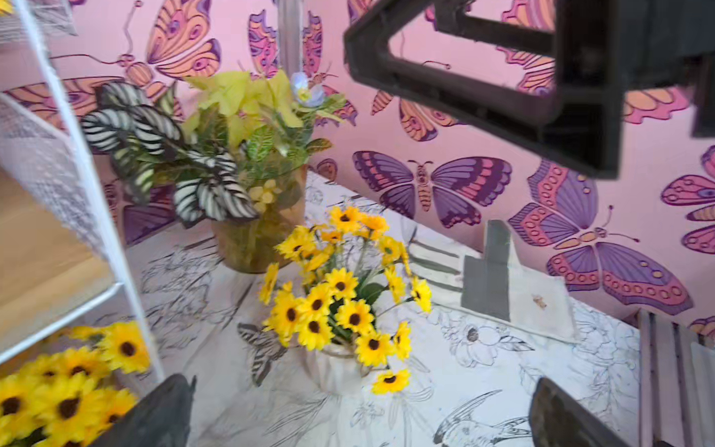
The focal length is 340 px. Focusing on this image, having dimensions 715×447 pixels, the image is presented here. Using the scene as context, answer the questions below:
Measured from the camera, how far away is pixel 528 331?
0.491 m

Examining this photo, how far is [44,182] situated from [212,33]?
476 millimetres

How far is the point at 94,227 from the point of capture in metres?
0.184

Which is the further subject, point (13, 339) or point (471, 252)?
point (471, 252)

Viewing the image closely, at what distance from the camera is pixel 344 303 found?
1.152ft

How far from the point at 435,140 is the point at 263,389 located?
0.460 m

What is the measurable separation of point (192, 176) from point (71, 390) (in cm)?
22.4

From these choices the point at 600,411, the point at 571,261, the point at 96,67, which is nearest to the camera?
the point at 600,411

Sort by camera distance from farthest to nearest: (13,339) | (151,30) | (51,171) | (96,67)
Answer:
(151,30), (96,67), (51,171), (13,339)

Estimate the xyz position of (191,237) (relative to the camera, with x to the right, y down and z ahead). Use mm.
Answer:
(-286, 21, 594)

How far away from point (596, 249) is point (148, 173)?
62.3 centimetres

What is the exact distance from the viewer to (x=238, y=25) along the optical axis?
610 mm

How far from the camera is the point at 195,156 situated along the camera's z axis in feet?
1.157

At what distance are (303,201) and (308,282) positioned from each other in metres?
0.194

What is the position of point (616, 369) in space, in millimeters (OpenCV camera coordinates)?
(341, 178, 456)

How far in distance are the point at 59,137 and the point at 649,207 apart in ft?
2.050

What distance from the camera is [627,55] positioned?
0.205 ft

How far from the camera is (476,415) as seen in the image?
40.1 centimetres

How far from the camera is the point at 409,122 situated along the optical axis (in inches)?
24.86

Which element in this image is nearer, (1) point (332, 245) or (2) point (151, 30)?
(1) point (332, 245)

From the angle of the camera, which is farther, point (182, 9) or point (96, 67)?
point (182, 9)

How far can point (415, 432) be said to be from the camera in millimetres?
384

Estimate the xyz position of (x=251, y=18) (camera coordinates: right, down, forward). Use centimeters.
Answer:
(-19.9, -36.3, 62.3)
